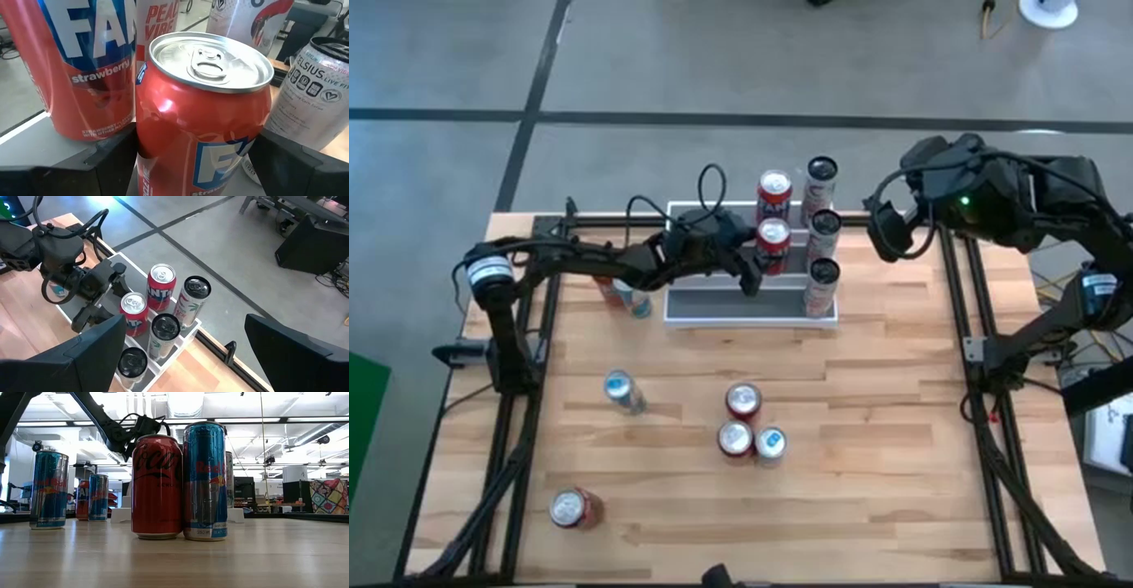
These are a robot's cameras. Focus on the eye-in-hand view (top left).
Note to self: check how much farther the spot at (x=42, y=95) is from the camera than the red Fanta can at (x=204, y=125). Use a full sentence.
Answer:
The depth of the spot at (x=42, y=95) exceeds that of the red Fanta can at (x=204, y=125) by 0.043 m.
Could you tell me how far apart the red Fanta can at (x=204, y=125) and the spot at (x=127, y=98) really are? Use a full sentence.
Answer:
The straight-line distance between the red Fanta can at (x=204, y=125) and the spot at (x=127, y=98) is 0.079 m.
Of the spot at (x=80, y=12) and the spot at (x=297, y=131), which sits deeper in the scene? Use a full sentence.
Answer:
Out of the spot at (x=80, y=12) and the spot at (x=297, y=131), the one further from the camera is the spot at (x=297, y=131).
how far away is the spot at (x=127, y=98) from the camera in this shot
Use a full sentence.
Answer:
The spot at (x=127, y=98) sits 0.125 m from the camera.
